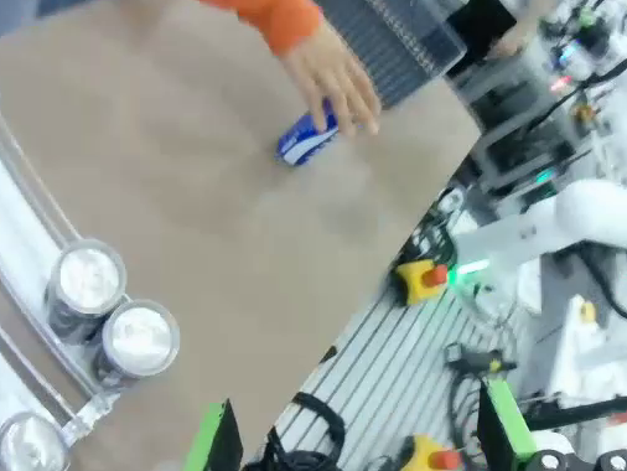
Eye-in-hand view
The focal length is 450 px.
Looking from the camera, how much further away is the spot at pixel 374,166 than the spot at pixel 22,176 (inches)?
13.2 inches
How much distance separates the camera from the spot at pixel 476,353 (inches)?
35.6 inches
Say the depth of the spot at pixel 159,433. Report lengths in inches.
15.9 inches
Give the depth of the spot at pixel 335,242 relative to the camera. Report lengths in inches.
25.1 inches
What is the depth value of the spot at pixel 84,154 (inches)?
18.4 inches
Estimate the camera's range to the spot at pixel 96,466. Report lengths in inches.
13.9 inches
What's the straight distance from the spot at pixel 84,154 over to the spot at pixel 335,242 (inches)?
14.0 inches
